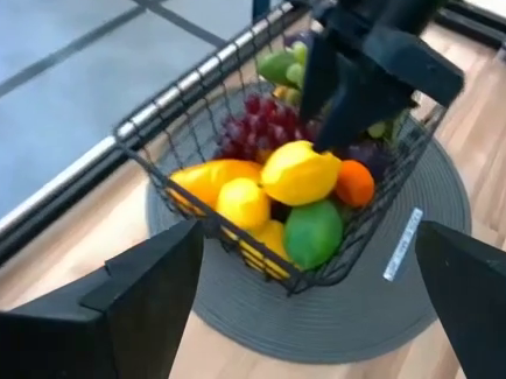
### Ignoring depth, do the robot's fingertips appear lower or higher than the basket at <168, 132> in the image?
The robot's fingertips are lower in the image.

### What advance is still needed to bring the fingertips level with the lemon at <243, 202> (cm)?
19.8 cm in the pointing direction.

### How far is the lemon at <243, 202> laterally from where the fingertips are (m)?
Looks like 0.045 m to the left.

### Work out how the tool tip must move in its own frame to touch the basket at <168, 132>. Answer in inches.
The gripper should go 6.0 in to the left, 2.3 in down and 14.1 in forward.

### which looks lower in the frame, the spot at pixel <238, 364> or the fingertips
The spot at pixel <238, 364> is lower in the frame.

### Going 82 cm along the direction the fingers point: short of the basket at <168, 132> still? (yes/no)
no

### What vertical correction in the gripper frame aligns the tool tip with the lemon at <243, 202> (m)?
In the gripper's frame, the vertical correction needed to align with the lemon at <243, 202> is 0.079 m down.

